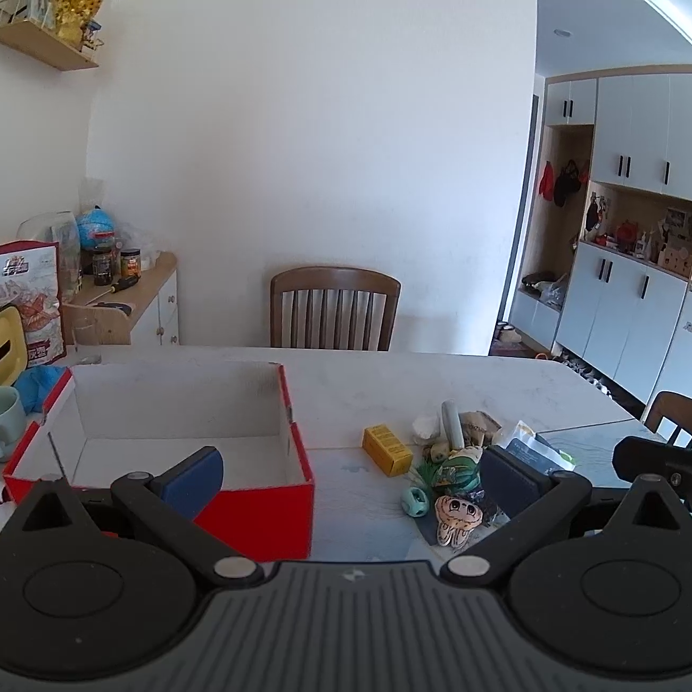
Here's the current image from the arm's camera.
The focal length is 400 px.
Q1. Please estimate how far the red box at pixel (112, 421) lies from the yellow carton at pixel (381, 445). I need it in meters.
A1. The Euclidean distance from the red box at pixel (112, 421) to the yellow carton at pixel (381, 445) measures 0.351m.

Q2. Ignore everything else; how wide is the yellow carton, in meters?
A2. To fit around the yellow carton, the fingers should spread 0.041m.

